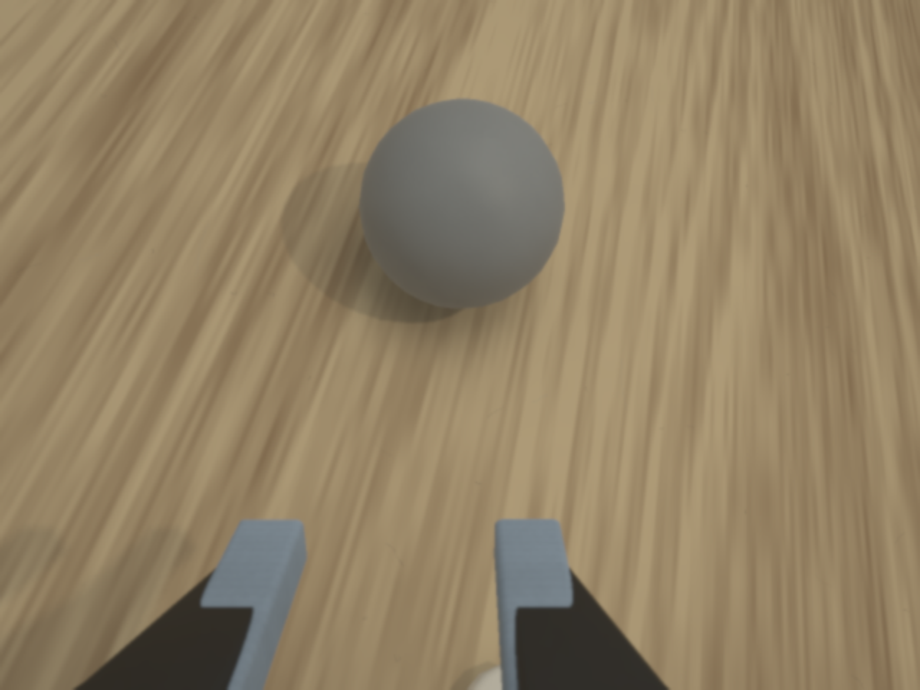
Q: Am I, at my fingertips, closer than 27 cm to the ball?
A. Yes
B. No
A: A. Yes
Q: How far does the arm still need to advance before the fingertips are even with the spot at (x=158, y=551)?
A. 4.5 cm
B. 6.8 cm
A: B. 6.8 cm
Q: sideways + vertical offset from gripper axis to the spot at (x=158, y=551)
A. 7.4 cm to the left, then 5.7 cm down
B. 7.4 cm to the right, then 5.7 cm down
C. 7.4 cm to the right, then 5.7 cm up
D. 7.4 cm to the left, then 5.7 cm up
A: A. 7.4 cm to the left, then 5.7 cm down
